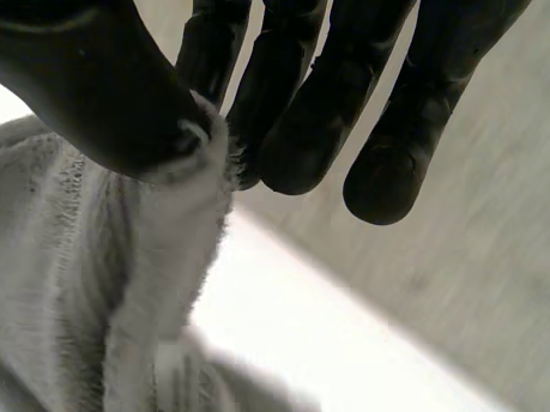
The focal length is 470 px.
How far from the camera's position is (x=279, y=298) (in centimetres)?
59.8

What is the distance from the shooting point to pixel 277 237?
75.2 centimetres

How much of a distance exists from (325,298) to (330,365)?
5.29 inches

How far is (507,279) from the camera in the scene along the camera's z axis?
0.64 metres

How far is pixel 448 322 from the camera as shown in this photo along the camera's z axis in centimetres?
66.8

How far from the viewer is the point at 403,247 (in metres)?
0.69

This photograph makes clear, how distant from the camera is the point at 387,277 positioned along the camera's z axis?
0.71 m

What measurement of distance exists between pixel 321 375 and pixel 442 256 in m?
0.26

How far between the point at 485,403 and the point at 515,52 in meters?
0.45

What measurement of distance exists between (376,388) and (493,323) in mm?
205

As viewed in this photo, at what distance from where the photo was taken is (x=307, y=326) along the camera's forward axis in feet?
1.89

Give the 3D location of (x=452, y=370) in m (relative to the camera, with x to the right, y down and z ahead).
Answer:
(0.239, 0.224, 0.652)

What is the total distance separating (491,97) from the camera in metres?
0.64

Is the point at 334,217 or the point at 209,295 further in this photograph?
the point at 334,217

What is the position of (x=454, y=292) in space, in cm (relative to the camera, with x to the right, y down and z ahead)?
(24.4, 11.9, 66.4)
